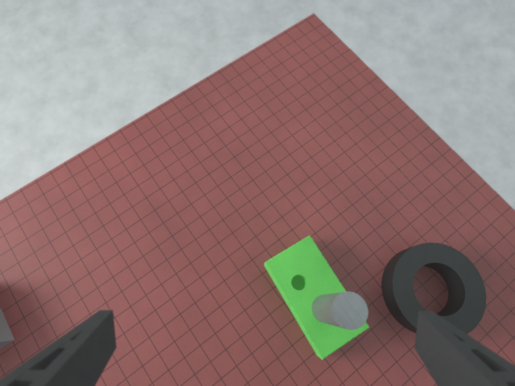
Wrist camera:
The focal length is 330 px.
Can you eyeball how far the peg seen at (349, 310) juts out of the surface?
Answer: Approx. 55 millimeters.
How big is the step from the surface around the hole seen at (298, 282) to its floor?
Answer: Approx. 7 millimeters.
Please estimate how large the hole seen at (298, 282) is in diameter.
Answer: Approx. 10 millimeters.
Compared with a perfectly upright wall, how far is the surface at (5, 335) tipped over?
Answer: Approx. 0°.
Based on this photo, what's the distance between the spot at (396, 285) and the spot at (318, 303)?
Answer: Approx. 57 millimeters.
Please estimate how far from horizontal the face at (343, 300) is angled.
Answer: Approx. 0°.
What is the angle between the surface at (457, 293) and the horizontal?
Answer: Approx. 90°.
